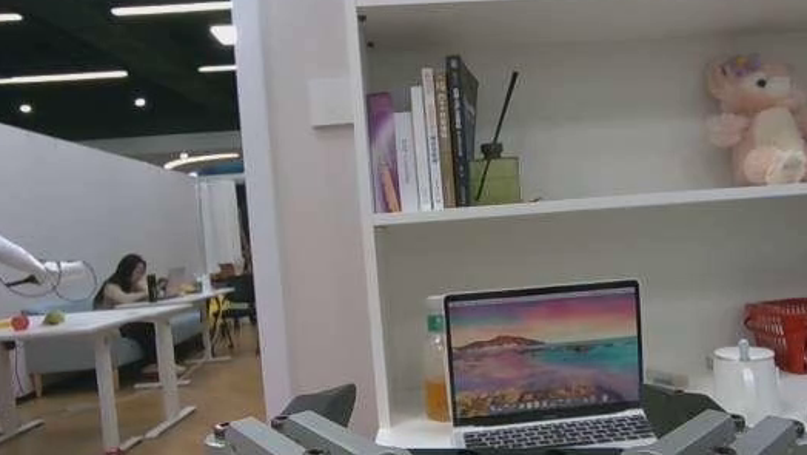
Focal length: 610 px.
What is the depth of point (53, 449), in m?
3.417
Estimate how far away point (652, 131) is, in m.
1.228
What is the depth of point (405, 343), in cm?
121.2
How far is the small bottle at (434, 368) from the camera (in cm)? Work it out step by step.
Physical span ≈ 20.2 cm
Endpoints: (431, 296), (437, 420)
Span in the image = √((437 - 431)² + (420 - 296)²) = 124 px
Distance = focal length × physical span / span in the image = 610 × 20.2 / 124 = 99.4 cm
